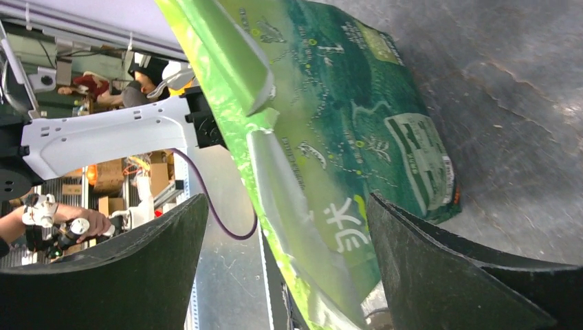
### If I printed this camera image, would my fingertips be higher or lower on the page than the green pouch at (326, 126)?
lower

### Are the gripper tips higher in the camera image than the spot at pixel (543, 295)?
yes

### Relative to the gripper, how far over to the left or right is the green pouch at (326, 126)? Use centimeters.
right: 2.5 cm

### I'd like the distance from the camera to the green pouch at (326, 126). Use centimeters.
18.4 cm

